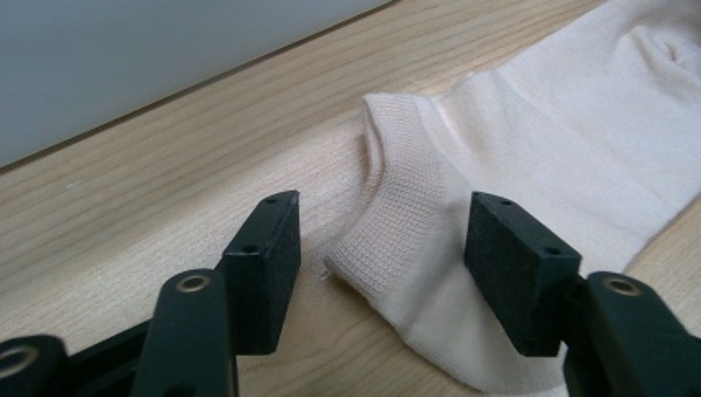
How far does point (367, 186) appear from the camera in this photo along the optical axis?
108mm

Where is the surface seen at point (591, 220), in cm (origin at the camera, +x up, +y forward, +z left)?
(-0.7, 12.0, -8.1)

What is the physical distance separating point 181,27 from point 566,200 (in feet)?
0.45

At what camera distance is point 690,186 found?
0.422 feet

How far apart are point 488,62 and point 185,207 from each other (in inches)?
5.18

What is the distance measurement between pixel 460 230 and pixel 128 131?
0.381ft

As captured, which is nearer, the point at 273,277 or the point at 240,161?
the point at 273,277

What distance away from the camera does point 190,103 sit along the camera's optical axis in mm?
132

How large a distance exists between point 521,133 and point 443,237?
67 mm

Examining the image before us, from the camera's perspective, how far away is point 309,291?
10.4cm

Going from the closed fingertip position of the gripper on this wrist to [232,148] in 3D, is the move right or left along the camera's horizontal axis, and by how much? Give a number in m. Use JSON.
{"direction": "left", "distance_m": 0.051}

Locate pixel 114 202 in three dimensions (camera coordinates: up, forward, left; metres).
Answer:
(-0.001, 0.113, 0.075)

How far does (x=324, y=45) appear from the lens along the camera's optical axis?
0.492 ft

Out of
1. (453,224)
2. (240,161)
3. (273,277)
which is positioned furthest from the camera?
(240,161)

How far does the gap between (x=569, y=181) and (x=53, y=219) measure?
171mm

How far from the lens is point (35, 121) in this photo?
0.349 ft

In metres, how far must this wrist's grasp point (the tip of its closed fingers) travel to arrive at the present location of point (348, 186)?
0.02

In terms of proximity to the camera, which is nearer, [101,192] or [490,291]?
[490,291]

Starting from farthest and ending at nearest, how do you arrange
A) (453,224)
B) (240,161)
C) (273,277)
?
(240,161), (453,224), (273,277)

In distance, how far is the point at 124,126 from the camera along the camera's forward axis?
0.13m

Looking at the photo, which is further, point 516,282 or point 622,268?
point 622,268

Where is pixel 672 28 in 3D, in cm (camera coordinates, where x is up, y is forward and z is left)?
(7.9, 16.6, -15.0)

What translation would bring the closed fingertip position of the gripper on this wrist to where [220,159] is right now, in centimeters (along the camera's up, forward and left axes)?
(2.1, 0.9, 5.4)

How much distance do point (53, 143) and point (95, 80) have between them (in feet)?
0.09

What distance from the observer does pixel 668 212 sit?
0.404ft

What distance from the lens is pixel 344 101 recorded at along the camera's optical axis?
0.14 m

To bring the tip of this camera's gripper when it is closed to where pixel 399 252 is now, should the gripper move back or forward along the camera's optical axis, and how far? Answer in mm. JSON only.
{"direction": "back", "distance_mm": 25}
